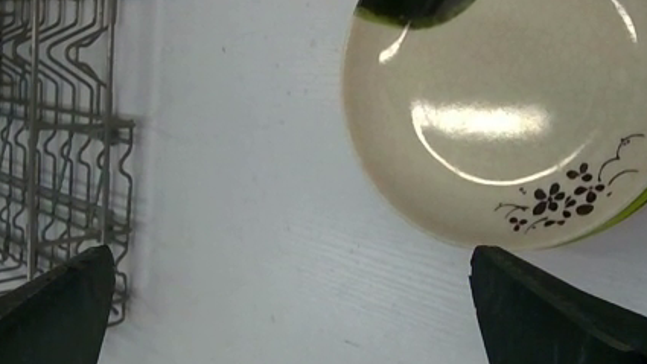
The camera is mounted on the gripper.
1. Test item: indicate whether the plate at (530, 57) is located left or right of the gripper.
Hmm, right.
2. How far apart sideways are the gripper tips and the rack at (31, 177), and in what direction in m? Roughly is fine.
Maybe 0.21 m to the left.
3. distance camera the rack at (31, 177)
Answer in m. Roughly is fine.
The camera is 0.48 m from the rack at (31, 177).
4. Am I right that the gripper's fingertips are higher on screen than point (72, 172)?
No.
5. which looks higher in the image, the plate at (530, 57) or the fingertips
The plate at (530, 57) is higher in the image.
